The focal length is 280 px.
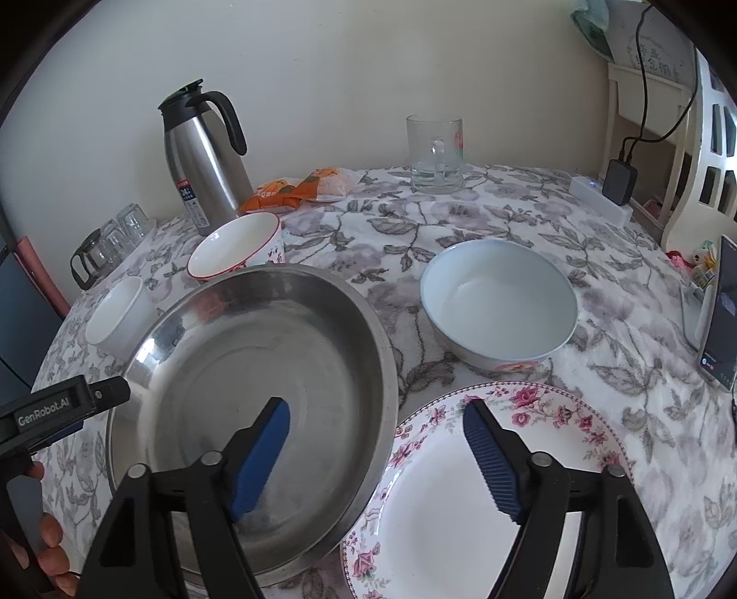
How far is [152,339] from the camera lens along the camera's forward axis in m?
0.20

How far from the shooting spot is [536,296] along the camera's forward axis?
7.75 inches

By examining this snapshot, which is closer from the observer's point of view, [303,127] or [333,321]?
[333,321]

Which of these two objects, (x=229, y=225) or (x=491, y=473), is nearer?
(x=491, y=473)

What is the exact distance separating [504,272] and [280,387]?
0.636ft

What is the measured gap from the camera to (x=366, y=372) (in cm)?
15.9

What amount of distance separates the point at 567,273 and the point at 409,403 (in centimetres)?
21.5

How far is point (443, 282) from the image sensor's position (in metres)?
0.21

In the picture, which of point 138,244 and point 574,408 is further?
point 138,244

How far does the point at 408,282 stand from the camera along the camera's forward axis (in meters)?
0.27

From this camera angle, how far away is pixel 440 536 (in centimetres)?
13.1

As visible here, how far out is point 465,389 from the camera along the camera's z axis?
16.2cm

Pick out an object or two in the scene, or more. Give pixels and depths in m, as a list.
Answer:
- floral plate [460, 506]: 0.141 m
- round white bowl [500, 303]: 0.214 m

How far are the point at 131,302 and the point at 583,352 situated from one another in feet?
1.50

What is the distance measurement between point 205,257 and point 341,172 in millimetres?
243

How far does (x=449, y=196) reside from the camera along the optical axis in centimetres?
36.9

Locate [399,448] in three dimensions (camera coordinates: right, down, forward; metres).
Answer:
(0.015, 0.072, 0.155)

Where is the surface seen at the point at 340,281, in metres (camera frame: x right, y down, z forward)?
(-0.023, -0.030, 0.194)
